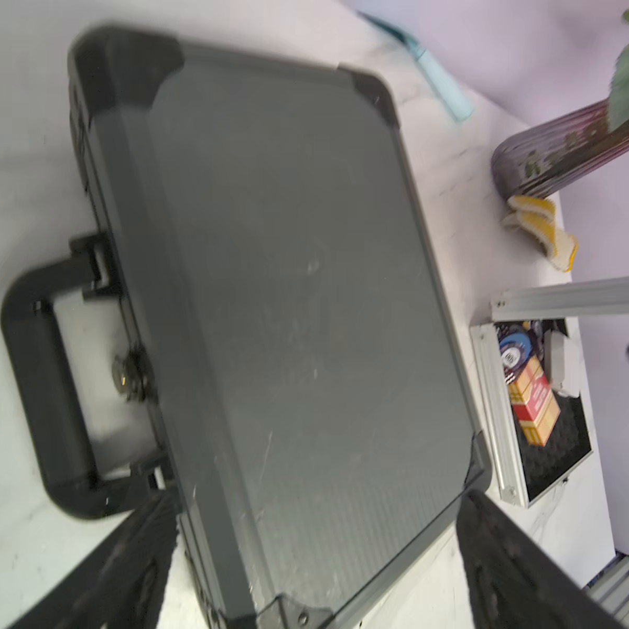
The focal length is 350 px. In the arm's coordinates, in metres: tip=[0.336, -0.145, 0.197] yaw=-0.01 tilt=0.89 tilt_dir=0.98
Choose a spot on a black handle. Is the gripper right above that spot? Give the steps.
Black handle: at (87, 496)
Spot straight below the gripper: (218, 462)
Error right in the image ≈ -0.049 m
Error up in the image ≈ -0.022 m
Image right, in the arm's axes = (cos(yaw), sin(yaw)) = (cos(-0.01), sin(-0.01)) = (1.000, -0.010)
Image up, in the arm's axes = (-sin(yaw), cos(yaw)) = (0.010, 1.000)
Move = error right × image right + error up × image up = -0.049 × (1.000, -0.010) + (-0.022) × (0.010, 1.000) = (-0.049, -0.022) m
Goal = tip + move = (0.336, -0.145) + (-0.049, -0.022) = (0.287, -0.167) m
Length of the move = √((-0.049)² + (-0.022)²) = 0.054 m
Lined up (within 0.02 m)? 0.054 ≥ 0.02, so no
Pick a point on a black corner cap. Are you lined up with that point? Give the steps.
Black corner cap: at (126, 62)
Spot straight below the gripper: (218, 462)
Error right in the image ≈ -0.060 m
Error up in the image ≈ 0.168 m
Image right, in the arm's axes = (cos(yaw), sin(yaw)) = (cos(-0.01), sin(-0.01)) = (1.000, -0.010)
Image up, in the arm's axes = (-sin(yaw), cos(yaw)) = (0.010, 1.000)
Move = error right × image right + error up × image up = -0.060 × (1.000, -0.010) + 0.168 × (0.010, 1.000) = (-0.058, 0.169) m
Goal = tip + move = (0.336, -0.145) + (-0.058, 0.169) = (0.278, 0.024) m
Length of the move = √((-0.058)² + 0.169²) = 0.179 m
Lined up (within 0.02 m)? 0.179 ≥ 0.02, so no
